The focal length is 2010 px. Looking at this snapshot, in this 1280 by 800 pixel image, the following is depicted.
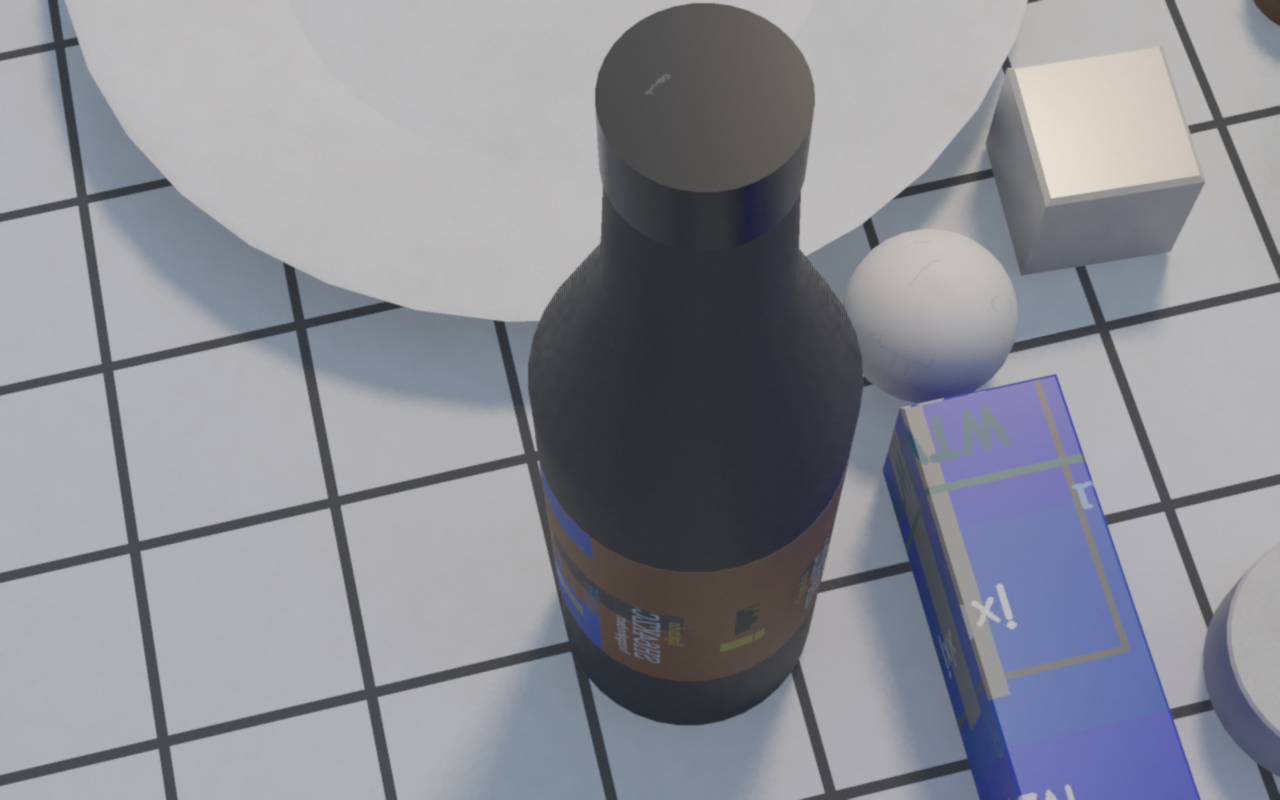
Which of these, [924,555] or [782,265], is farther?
[924,555]

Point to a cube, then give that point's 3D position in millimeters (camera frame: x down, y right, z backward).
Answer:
(1092, 159), at (-58, 110, -487)

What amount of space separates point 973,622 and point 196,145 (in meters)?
0.231

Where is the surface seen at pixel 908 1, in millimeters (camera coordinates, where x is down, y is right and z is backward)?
(-107, 72, -538)

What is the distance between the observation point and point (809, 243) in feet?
1.630

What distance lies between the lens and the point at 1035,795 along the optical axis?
424mm

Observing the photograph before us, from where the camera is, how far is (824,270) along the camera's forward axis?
20.49 inches

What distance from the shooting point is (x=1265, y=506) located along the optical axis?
1.619ft

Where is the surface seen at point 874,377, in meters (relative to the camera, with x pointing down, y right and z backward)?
(-0.005, 0.057, -0.486)

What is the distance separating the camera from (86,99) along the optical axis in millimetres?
543

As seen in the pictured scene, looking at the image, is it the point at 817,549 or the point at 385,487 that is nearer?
the point at 817,549

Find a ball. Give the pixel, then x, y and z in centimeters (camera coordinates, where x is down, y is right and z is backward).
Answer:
(931, 315), at (-2.0, 6.8, -47.0)

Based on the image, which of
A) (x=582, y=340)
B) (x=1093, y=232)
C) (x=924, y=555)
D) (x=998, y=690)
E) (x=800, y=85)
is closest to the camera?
(x=800, y=85)

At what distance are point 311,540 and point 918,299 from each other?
159mm

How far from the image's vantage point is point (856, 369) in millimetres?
353

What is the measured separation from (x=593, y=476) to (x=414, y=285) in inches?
6.40

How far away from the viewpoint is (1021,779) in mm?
426

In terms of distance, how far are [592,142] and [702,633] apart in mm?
174

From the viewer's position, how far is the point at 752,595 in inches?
15.26
